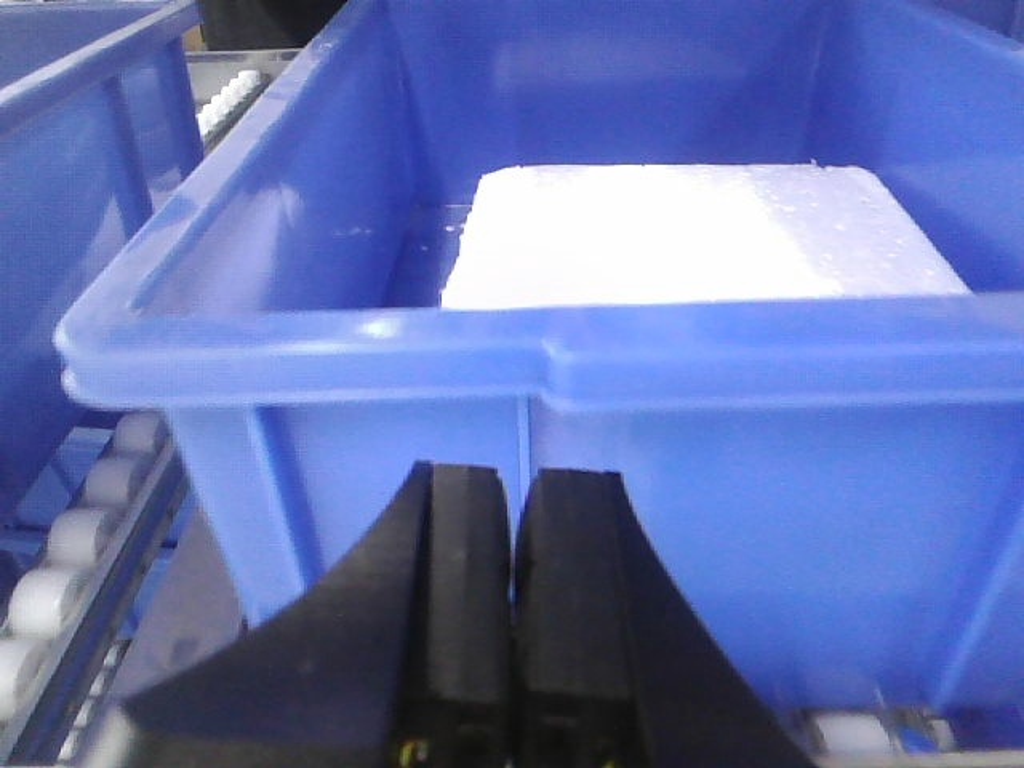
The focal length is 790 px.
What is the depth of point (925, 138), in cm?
43.4
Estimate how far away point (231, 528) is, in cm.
22.9
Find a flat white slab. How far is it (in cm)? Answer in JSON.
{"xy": [704, 239], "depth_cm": 41.2}
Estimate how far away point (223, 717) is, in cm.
6.1
